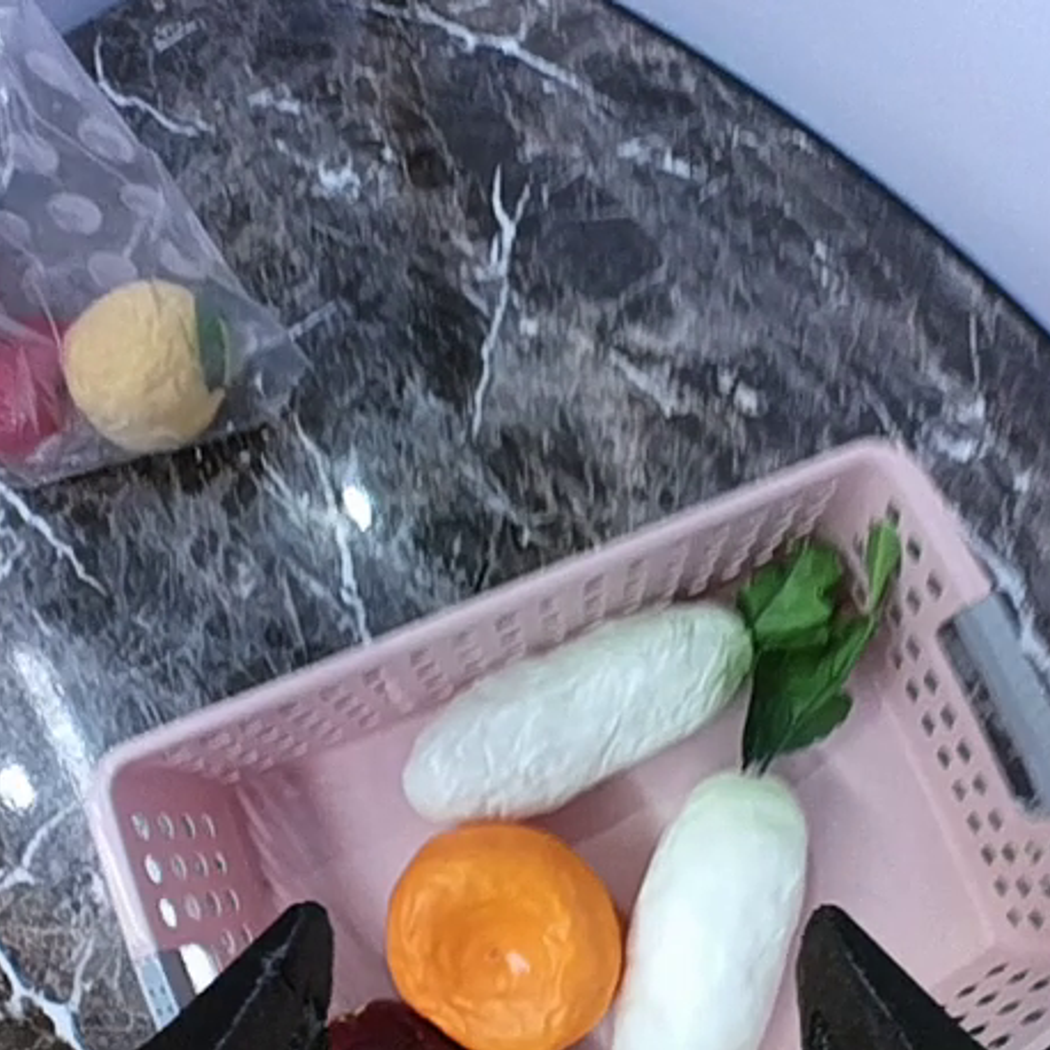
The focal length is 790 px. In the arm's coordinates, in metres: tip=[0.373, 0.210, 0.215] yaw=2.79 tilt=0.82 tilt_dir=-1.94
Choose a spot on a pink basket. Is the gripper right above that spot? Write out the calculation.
Pink basket: pixel (539, 601)
Where the gripper would land: (556, 890)
Offset right in the image ≈ -0.006 m
Offset up in the image ≈ 0.088 m
Image right, in the arm's axes = (cos(yaw), sin(yaw)) = (cos(2.79), sin(2.79)) = (-0.939, 0.344)
Image up, in the arm's axes = (-sin(yaw), cos(yaw)) = (-0.344, -0.939)
Move = offset right × image right + offset up × image up = -0.006 × (-0.939, 0.344) + 0.088 × (-0.344, -0.939) = (-0.025, -0.085) m
Goal = tip + move = (0.373, 0.210) + (-0.025, -0.085) = (0.348, 0.125) m
Distance to move = √((-0.025)² + (-0.085)²) = 0.089 m
Lined up (within 0.02 m)? 0.089 ≥ 0.02, so no
